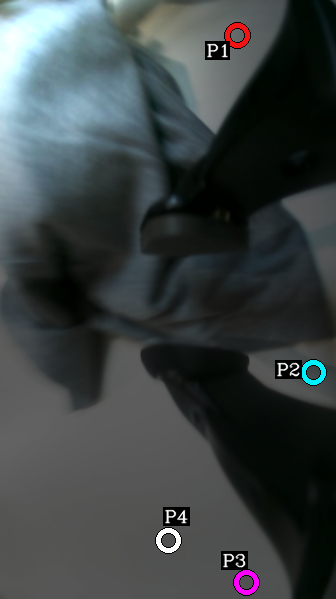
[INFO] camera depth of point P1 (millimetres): 168
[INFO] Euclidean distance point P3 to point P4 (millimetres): 47
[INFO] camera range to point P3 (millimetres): 135
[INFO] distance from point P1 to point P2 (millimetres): 222
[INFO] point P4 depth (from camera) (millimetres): 153
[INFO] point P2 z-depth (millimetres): 139
